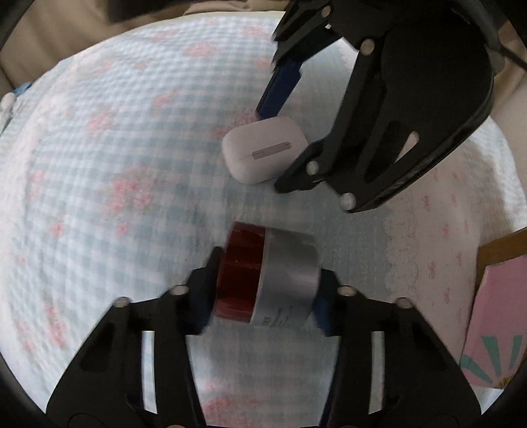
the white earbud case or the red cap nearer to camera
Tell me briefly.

Pretty sure it's the red cap.

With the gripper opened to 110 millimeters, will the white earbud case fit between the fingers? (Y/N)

Y.

